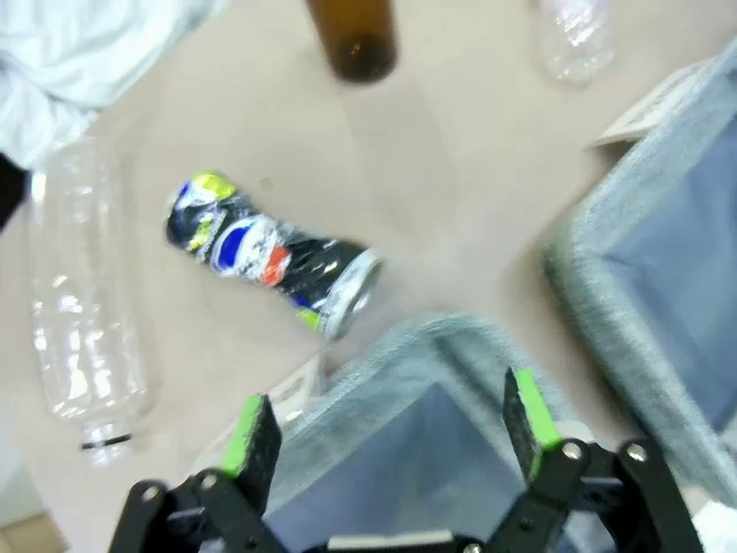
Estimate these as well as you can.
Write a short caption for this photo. A robot gripper hovers over a table with bottles, a crushed can and fabric bins.
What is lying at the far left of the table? A clear plastic bottle
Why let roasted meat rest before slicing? Resting helps the meat keep its juices when it is cut.
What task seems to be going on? Sorting recyclables into bins
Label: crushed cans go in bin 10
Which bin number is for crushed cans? Bin 10
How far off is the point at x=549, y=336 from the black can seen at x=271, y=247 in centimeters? 18 cm
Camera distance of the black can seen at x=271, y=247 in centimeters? 23 cm
